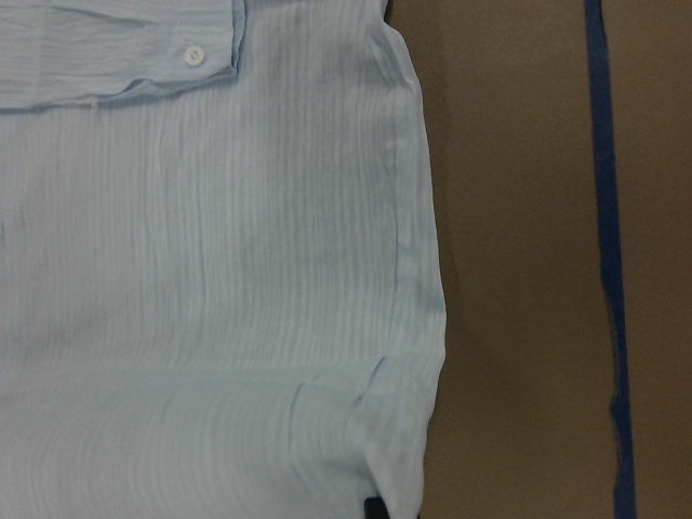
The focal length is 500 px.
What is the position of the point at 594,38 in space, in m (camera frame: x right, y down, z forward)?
(0.125, -0.111, 0.252)

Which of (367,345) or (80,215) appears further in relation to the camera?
(80,215)

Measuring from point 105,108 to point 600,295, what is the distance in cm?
31.2

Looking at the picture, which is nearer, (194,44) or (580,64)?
(580,64)

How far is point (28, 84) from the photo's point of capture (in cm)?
33.2

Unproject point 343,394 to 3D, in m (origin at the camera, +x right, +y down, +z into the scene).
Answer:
(-0.002, 0.061, 0.223)

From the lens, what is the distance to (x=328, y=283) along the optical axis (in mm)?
280

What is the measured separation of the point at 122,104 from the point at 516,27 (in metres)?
0.24

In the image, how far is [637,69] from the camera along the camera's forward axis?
247 millimetres

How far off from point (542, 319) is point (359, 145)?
0.439ft

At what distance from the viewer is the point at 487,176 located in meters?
0.26

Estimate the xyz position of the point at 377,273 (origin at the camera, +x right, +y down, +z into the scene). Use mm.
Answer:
(17, 8, 273)

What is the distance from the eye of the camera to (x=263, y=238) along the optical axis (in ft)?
0.95

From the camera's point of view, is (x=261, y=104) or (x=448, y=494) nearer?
(x=448, y=494)

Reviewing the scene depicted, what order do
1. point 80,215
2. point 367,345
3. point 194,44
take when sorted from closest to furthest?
point 367,345
point 194,44
point 80,215

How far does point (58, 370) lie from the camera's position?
32.0 cm

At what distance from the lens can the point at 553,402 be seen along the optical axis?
0.25m

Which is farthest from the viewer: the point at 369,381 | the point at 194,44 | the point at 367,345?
the point at 194,44

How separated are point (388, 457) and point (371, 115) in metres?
0.18

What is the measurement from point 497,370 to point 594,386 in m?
0.05

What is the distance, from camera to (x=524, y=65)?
260 millimetres

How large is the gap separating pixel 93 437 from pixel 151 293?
8.6cm

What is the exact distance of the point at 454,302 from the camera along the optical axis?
0.868ft
